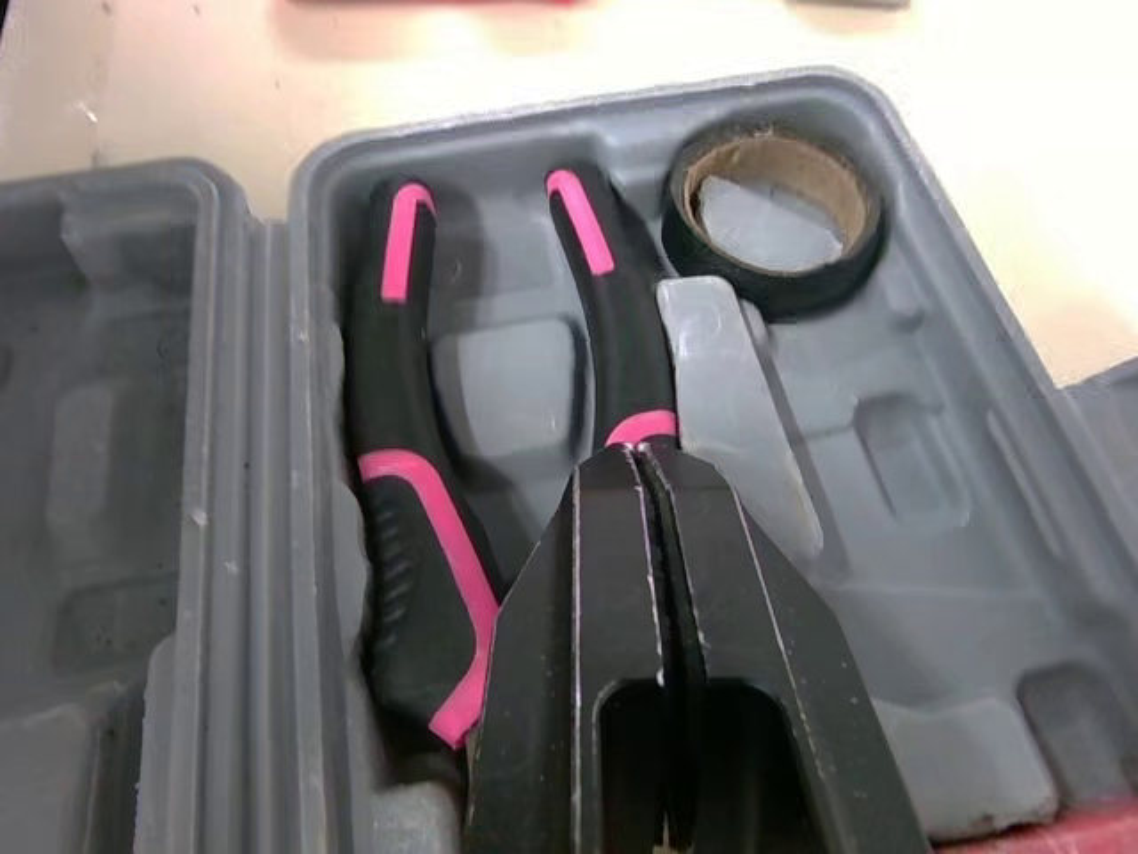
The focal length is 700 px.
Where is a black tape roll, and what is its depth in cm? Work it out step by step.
Location: (737, 152)
Edge pixels: (673, 171), (868, 269)
Span in the image = √((868 − 673)² + (269 − 171)²) = 218 px
Real span ≈ 3.9 cm
Distance = focal length × real span / span in the image = 700 × 3.9 / 218 = 12.5 cm
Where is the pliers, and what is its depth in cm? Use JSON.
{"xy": [436, 579], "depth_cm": 9.0}
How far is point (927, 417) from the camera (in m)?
0.117
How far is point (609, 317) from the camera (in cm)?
11.3
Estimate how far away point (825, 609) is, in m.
0.062
